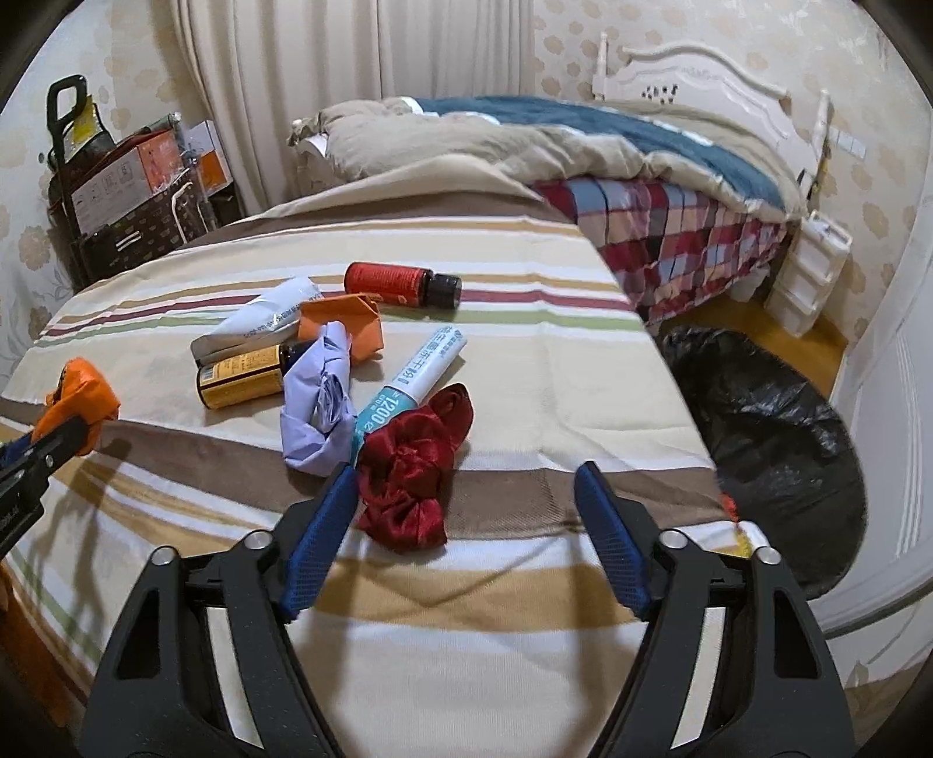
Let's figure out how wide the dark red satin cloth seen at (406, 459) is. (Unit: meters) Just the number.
0.033
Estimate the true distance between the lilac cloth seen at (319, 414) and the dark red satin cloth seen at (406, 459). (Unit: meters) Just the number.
0.042
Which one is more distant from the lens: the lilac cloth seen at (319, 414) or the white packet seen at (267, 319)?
white packet
